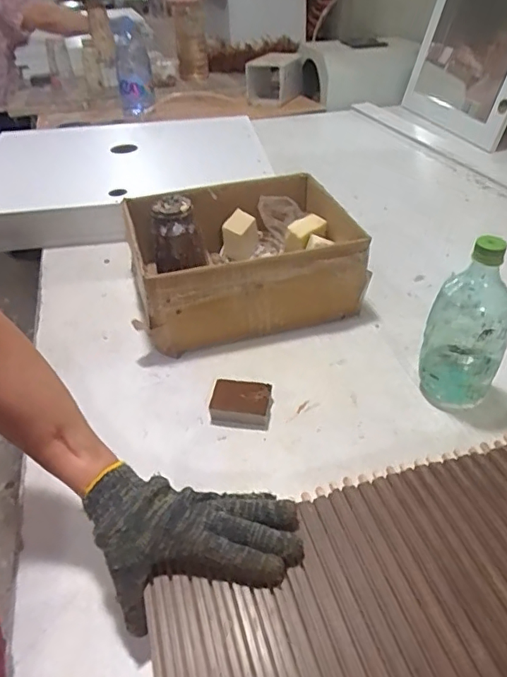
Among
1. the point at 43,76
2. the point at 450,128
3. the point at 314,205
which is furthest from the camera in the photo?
the point at 43,76

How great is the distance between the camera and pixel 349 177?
138.9 cm

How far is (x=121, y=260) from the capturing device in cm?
95.4

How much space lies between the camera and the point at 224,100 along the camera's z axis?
175.7 centimetres

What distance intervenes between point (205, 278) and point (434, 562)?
42.2cm

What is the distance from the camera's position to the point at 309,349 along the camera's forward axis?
0.750 meters

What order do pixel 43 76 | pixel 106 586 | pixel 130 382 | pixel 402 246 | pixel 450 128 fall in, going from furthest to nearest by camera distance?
pixel 43 76 > pixel 450 128 > pixel 402 246 > pixel 130 382 > pixel 106 586

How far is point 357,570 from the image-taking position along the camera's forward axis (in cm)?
43.9

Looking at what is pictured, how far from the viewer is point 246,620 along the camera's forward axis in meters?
0.414

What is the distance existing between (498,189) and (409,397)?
733 millimetres

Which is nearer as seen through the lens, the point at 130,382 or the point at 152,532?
the point at 152,532

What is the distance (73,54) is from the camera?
78.68 inches

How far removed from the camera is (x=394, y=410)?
648 mm

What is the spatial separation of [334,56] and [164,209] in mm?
1310

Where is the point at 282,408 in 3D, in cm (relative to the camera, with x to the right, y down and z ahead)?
(3.6, 8.7, 66.1)

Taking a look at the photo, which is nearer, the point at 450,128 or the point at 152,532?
the point at 152,532

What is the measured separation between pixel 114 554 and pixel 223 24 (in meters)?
2.447

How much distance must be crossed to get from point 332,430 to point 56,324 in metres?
0.455

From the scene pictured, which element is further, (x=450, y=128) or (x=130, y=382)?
(x=450, y=128)

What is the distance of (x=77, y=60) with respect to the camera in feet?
6.571

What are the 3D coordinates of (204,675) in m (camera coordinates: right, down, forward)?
(-0.036, 0.245, 0.386)

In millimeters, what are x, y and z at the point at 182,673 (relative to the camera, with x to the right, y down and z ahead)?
(-52, 245, 388)

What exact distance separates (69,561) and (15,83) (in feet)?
7.826
